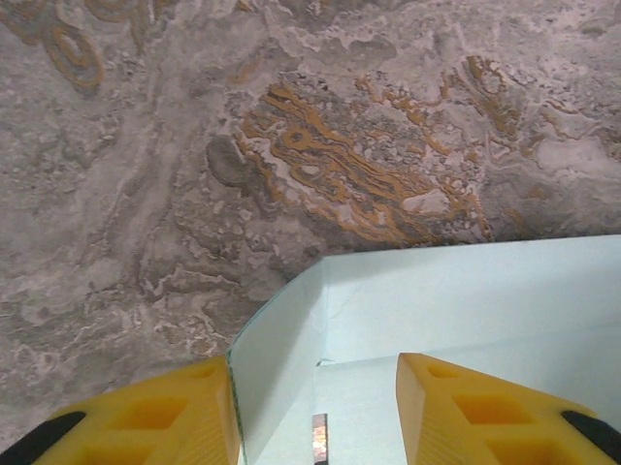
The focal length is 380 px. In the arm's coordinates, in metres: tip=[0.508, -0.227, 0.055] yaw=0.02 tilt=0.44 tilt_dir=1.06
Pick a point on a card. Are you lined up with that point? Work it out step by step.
Card: pixel (320, 440)
Going straight down, the gripper lands at: (301, 339)
Offset right in the image ≈ 0.007 m
Offset up in the image ≈ -0.038 m
Image right, in the arm's axes = (cos(yaw), sin(yaw)) = (cos(0.02), sin(0.02)) = (1.000, 0.020)
Image up, in the arm's axes = (-sin(yaw), cos(yaw)) = (-0.020, 1.000)
Move = offset right × image right + offset up × image up = 0.007 × (1.000, 0.020) + (-0.038) × (-0.020, 1.000) = (0.008, -0.038) m
Goal = tip + move = (0.508, -0.227) + (0.008, -0.038) = (0.516, -0.265) m
Length of the move = √(0.008² + (-0.038)²) = 0.039 m
Lined up (within 0.02 m)? 0.039 ≥ 0.02, so no
